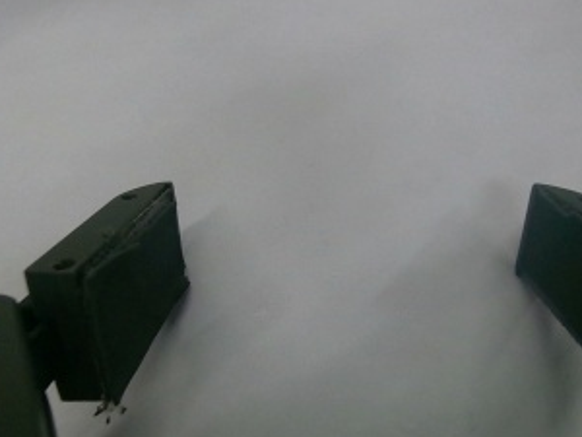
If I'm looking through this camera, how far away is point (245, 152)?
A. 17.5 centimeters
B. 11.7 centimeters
B
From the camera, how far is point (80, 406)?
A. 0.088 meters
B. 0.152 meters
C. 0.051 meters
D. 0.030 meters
A
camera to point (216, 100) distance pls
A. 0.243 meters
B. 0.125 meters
B
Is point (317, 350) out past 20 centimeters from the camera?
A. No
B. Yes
A
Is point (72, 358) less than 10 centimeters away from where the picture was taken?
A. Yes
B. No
A
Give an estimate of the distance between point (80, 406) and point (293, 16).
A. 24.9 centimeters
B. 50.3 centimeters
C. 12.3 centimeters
C
